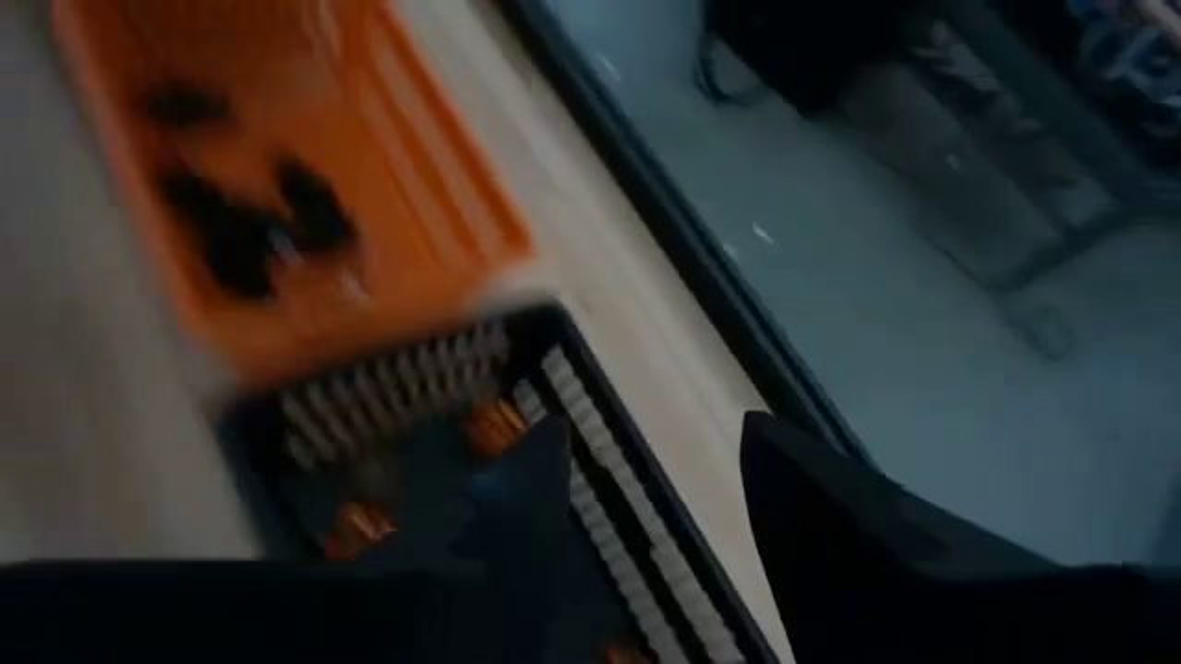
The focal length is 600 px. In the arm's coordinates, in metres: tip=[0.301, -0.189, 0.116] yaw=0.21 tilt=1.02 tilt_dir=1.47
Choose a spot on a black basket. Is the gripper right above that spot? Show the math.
Black basket: pixel (519, 356)
Spot straight below the gripper: (458, 577)
Offset right in the image ≈ 0.004 m
Offset up in the image ≈ 0.074 m
Image right, in the arm's axes = (cos(yaw), sin(yaw)) = (cos(0.21), sin(0.21)) = (0.978, 0.208)
Image up, in the arm's axes = (-sin(yaw), cos(yaw)) = (-0.208, 0.978)
Move = offset right · image right + offset up · image up = 0.004 · (0.978, 0.208) + 0.074 · (-0.208, 0.978) = (-0.011, 0.073) m
Target = tip + move = (0.301, -0.189) + (-0.011, 0.073) = (0.290, -0.116) m
Distance to move = √((-0.011)² + 0.073²) = 0.074 m
Lined up (within 0.02 m)? 0.074 ≥ 0.02, so no
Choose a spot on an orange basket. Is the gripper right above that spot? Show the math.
Orange basket: pixel (318, 72)
Spot straight below the gripper: (458, 577)
Offset right in the image ≈ -0.098 m
Offset up in the image ≈ 0.206 m
Image right, in the arm's axes = (cos(yaw), sin(yaw)) = (cos(0.21), sin(0.21)) = (0.978, 0.208)
Image up, in the arm's axes = (-sin(yaw), cos(yaw)) = (-0.208, 0.978)
Move = offset right · image right + offset up · image up = -0.098 · (0.978, 0.208) + 0.206 · (-0.208, 0.978) = (-0.139, 0.181) m
Target = tip + move = (0.301, -0.189) + (-0.139, 0.181) = (0.162, -0.008) m
Distance to move = √((-0.139)² + 0.181²) = 0.228 m
Lined up (within 0.02 m)? 0.228 ≥ 0.02, so no
